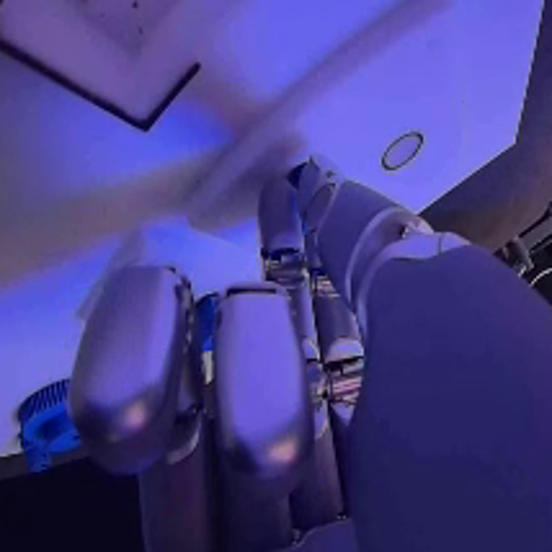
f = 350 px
- What's the depth of the surface at column 104, row 256 in this frame? A rough figure will do. Say it as you would aloud.
- thirteen centimetres
- What's the depth of the surface at column 426, row 9 in this frame? A rough figure will do. Say it as you would aloud.
- nine centimetres
- What's the depth of the surface at column 220, row 127 in this frame? A rough figure will do. Say it as you would aloud.
- eleven centimetres
- What's the depth of the surface at column 514, row 83 in this frame? A rough figure will do. Say it as you would aloud.
- fifteen centimetres
- What's the depth of the surface at column 223, row 122 in this frame? A rough figure will do. Say it as you would aloud.
- eleven centimetres
- What's the depth of the surface at column 450, row 207 in this frame? A rough figure will do. Say it as you would aloud.
- twenty-seven centimetres
- Measure the straight-line distance from the surface at column 104, row 256 to the surface at column 256, row 70. A rough figure will do. Say it as you would aloud.
- eight centimetres
- In this picture, how far from the camera is the surface at column 256, row 70? A rough figure will do. Say it as you would aloud.
- ten centimetres
